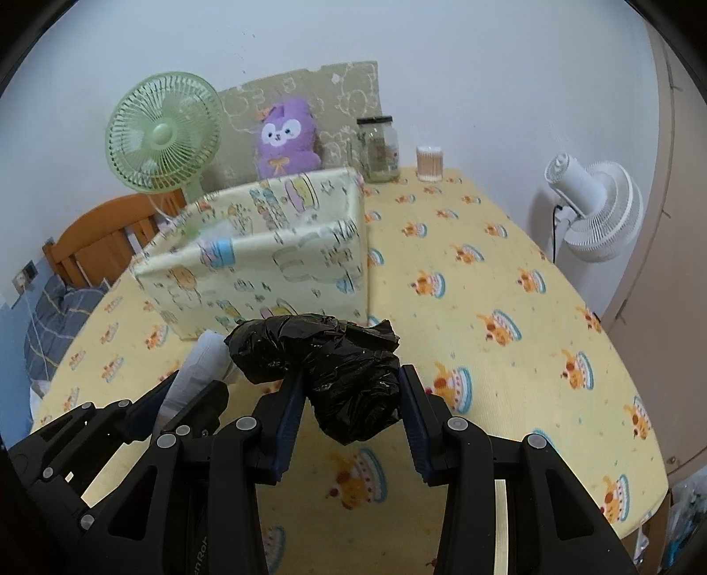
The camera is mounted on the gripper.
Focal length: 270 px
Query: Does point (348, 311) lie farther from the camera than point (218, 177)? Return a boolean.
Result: False
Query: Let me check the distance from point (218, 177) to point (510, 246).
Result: 68.4 cm.
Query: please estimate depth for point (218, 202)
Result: 29.1 cm.
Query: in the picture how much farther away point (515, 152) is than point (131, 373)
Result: 33.2 cm.
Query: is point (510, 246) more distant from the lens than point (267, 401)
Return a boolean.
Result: True
